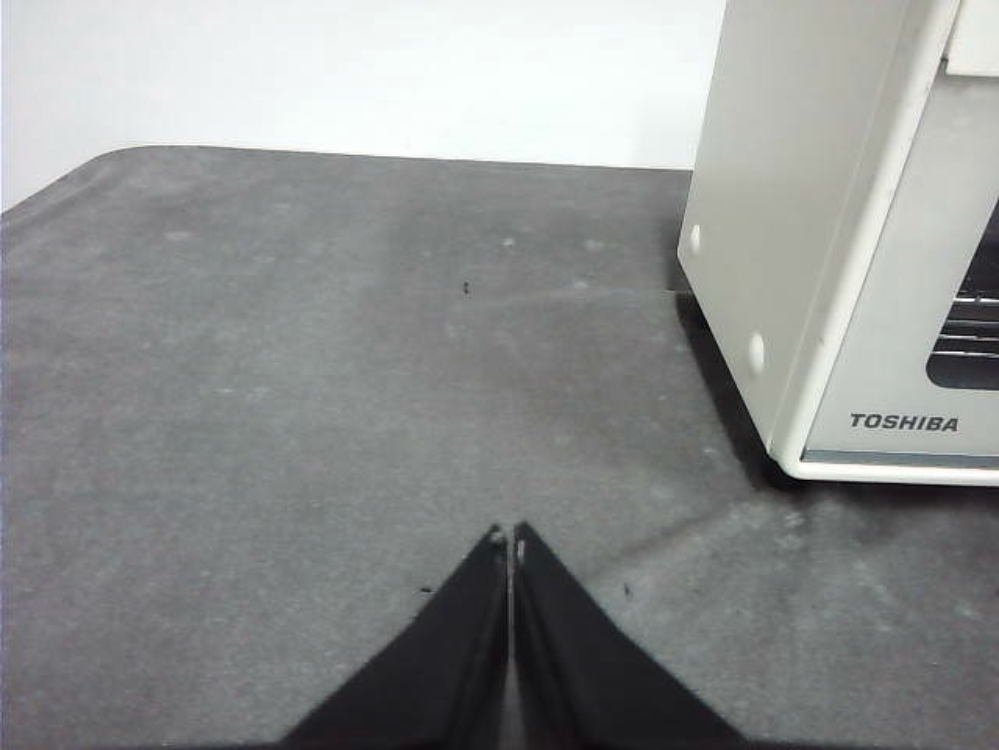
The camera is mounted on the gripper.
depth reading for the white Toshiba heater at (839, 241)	23.3 centimeters
